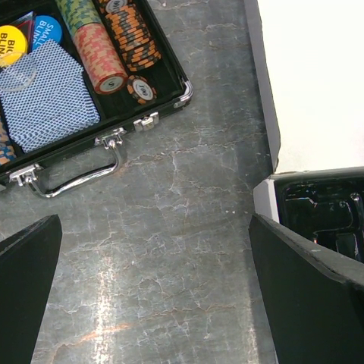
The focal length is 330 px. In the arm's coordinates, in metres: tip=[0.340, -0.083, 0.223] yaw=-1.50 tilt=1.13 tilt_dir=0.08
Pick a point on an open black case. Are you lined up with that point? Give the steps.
Open black case: at (52, 151)
Spot straight below the gripper: (160, 248)
Error right in the picture: about -0.111 m
Error up in the picture: about 0.098 m
Picture right, in the arm's axes = (cos(yaw), sin(yaw)) = (cos(-1.50), sin(-1.50)) = (0.071, -0.997)
Picture up, in the arm's axes = (-sin(yaw), cos(yaw)) = (0.997, 0.071)
Move = error right * picture right + error up * picture up = -0.111 * (0.071, -0.997) + 0.098 * (0.997, 0.071) = (0.090, 0.118) m
New position = tip + move = (0.340, -0.083) + (0.090, 0.118) = (0.430, 0.035) m
Length of the move = sqrt(0.090^2 + 0.118^2) = 0.148 m
Lined up (within 0.02 m)? 0.148 >= 0.02, so no
